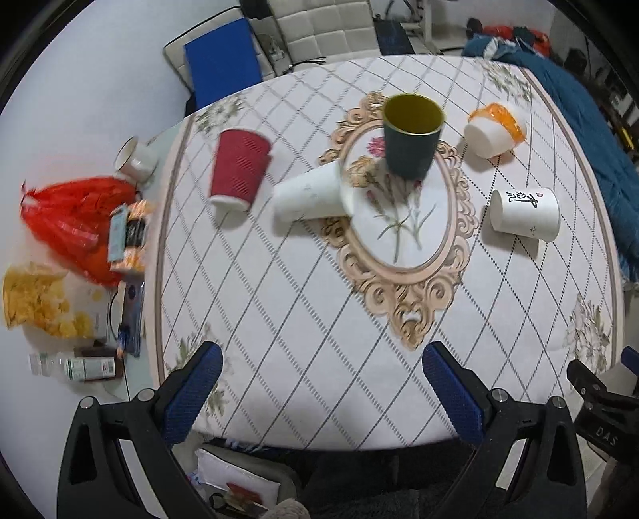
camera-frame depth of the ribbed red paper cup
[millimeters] 314 mm.
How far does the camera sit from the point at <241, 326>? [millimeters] 338 mm.
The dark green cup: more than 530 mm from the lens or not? No.
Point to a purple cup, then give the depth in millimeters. This image doesn't seem to have a purple cup in it.
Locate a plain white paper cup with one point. <314, 194>
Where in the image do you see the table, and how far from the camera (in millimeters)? <320, 327>, 312 mm
